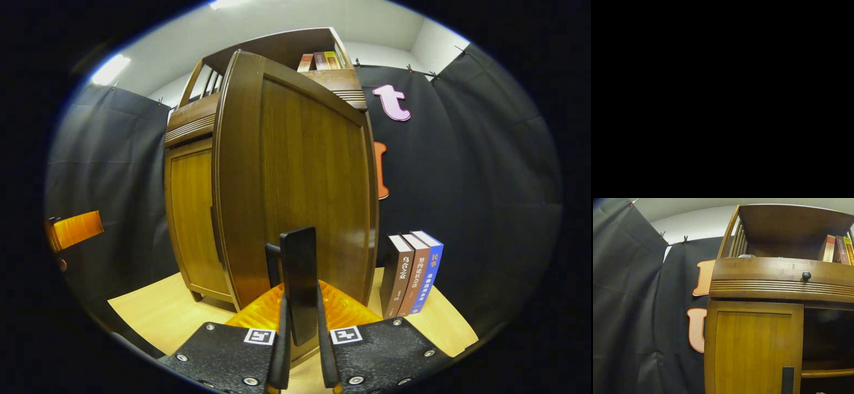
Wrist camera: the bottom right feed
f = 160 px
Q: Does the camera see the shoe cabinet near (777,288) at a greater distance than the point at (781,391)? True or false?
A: True.
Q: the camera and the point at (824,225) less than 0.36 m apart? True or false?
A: False.
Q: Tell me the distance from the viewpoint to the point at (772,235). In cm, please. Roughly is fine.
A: Approximately 88 cm.
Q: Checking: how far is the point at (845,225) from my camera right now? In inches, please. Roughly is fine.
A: Approximately 24 in.
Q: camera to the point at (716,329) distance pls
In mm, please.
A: Approximately 446 mm.
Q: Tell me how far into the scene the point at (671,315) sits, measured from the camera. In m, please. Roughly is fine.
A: Approximately 1.06 m.
